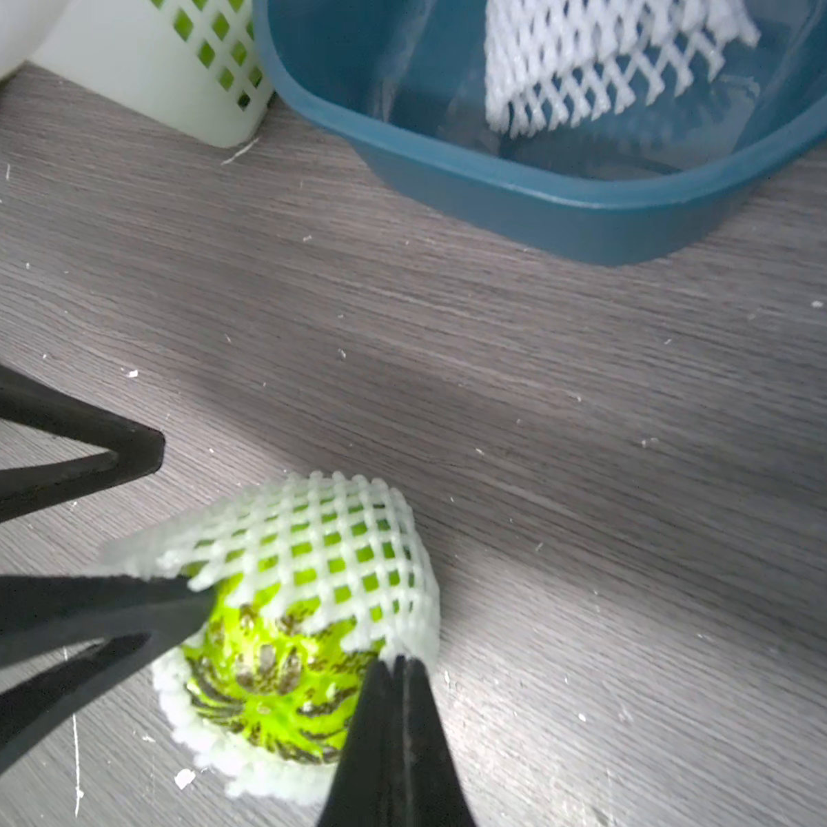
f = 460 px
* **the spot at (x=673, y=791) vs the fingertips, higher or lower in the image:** lower
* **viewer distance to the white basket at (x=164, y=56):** 156 millimeters
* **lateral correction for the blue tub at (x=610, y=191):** right
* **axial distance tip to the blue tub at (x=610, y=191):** 45 millimeters
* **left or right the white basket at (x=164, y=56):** left
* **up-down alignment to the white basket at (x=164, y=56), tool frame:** up by 120 millimeters
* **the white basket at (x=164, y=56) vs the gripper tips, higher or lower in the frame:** higher
